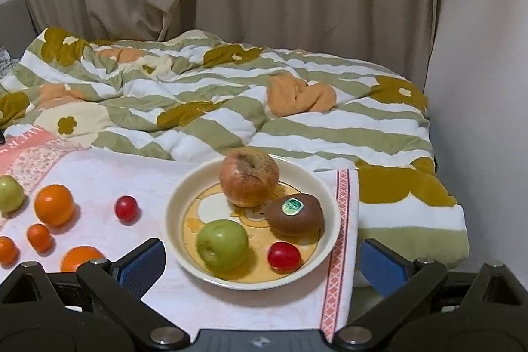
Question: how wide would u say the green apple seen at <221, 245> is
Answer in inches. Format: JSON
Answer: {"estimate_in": 2.1}

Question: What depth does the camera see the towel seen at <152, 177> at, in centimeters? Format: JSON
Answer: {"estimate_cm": 44.7}

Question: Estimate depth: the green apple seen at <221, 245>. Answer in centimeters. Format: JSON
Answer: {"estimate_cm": 30.2}

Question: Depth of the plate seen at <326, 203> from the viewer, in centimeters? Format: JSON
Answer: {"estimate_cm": 37.6}

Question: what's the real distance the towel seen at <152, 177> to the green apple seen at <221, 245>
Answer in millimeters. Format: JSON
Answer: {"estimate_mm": 196}

